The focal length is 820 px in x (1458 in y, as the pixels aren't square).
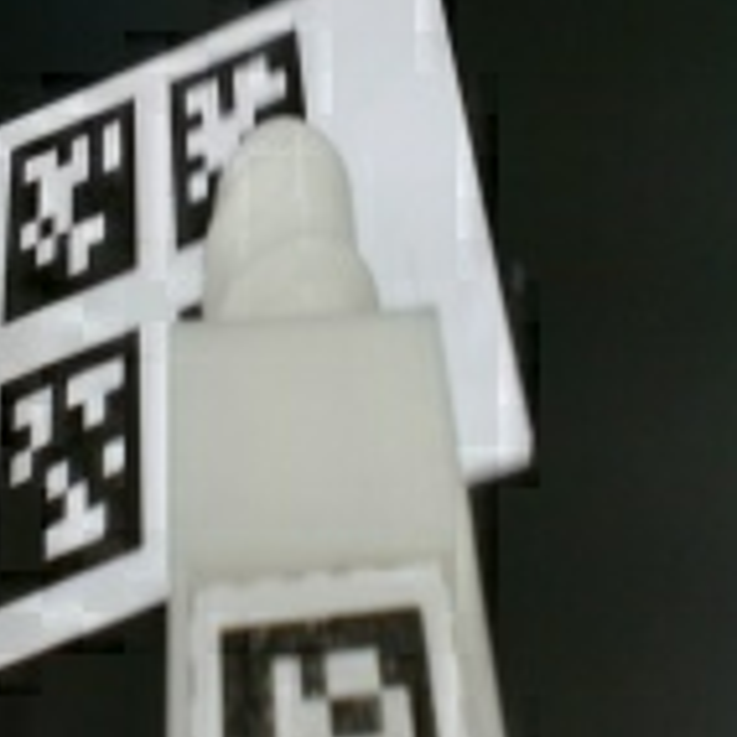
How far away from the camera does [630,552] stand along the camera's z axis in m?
0.212

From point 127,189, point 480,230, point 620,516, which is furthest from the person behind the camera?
point 127,189

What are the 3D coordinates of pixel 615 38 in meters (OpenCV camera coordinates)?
(0.078, -0.058, 0.271)

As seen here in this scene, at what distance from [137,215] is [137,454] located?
2.20 inches

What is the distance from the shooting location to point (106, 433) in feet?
0.813

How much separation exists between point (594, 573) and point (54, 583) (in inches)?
5.90

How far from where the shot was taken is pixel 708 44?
26.5 cm

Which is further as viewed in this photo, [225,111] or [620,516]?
[225,111]

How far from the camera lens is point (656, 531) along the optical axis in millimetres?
213

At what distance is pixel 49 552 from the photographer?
236 mm

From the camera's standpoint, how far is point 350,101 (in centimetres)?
28.0

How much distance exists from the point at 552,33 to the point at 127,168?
0.146m

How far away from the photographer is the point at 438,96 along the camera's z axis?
27.4 centimetres

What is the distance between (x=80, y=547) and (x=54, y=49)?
0.131m

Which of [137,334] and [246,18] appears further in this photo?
[246,18]

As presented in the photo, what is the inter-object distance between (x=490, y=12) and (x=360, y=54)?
0.144 feet

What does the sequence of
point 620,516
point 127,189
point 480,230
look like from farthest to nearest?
point 127,189, point 480,230, point 620,516

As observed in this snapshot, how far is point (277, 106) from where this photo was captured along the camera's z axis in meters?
0.284

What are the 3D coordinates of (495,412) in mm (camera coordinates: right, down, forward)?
(35, 7, 231)

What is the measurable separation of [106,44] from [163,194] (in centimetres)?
5.6

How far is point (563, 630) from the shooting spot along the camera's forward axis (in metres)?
0.208

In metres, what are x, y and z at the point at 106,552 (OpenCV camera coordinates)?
(-0.077, 0.030, 0.233)

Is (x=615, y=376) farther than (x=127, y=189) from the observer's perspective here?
No
